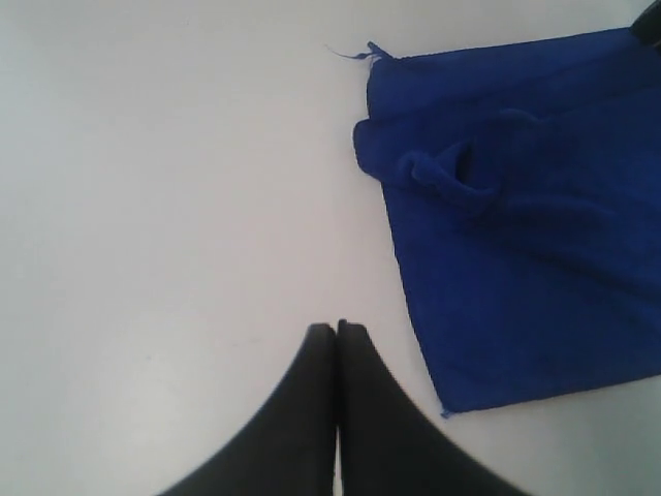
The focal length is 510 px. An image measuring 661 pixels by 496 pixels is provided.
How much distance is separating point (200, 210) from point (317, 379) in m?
0.33

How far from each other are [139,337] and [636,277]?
35.0 cm

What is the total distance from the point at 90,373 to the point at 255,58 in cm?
29.0

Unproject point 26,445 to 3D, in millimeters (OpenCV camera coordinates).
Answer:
(-193, 141, 328)

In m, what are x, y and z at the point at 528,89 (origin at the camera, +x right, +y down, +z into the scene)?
(0.167, -0.114, 0.429)

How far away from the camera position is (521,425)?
1.079 ft

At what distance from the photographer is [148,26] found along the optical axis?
1.560ft

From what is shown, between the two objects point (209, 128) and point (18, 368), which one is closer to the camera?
point (18, 368)

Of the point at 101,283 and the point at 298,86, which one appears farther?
the point at 298,86

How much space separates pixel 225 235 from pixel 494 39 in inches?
11.55

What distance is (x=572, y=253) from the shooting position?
14.39 inches

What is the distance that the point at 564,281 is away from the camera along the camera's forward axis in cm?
36.3

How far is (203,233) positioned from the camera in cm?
38.9

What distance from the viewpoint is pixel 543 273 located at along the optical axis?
366 mm

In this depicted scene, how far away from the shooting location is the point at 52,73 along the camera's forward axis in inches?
17.89

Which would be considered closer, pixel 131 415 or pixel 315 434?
pixel 315 434

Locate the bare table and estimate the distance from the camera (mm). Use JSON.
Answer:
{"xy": [156, 207], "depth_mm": 399}

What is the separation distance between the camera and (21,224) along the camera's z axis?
15.48 inches
